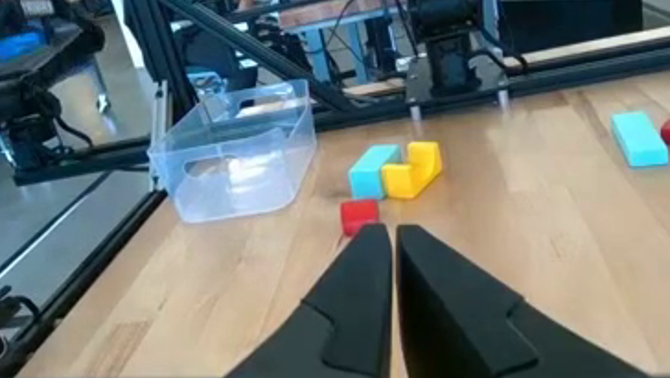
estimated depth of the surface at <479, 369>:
2.5 inches.
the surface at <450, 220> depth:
19.3 inches.
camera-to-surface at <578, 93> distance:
26.9 inches.
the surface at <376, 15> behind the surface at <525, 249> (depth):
60.2 inches.
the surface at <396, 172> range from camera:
21.3 inches.
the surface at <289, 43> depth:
82.1 inches.
